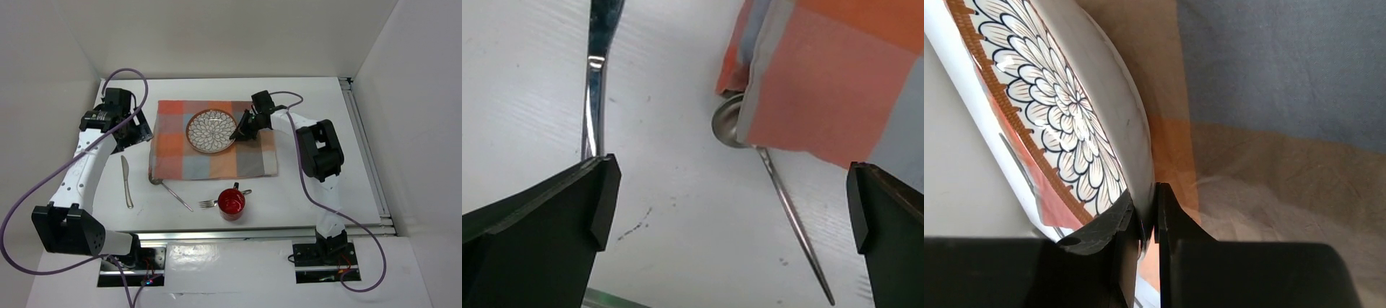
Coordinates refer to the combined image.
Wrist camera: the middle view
How far does the knife at x=604, y=9 sit from the gripper fingertips, in centimetres? Answer: Around 20.4 cm.
